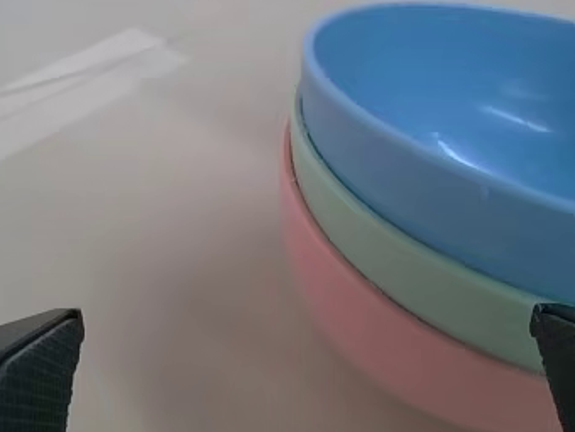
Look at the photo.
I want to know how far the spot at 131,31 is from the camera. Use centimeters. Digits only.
43.8
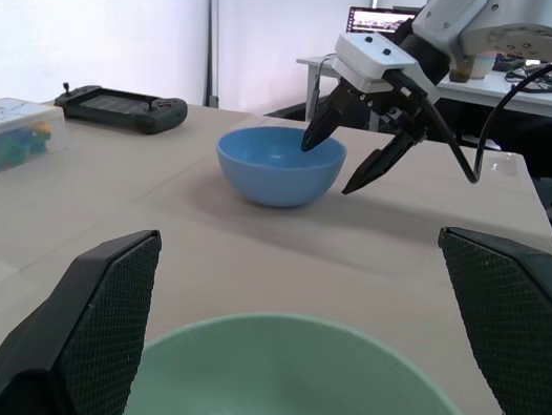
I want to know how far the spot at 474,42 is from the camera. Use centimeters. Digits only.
33.0
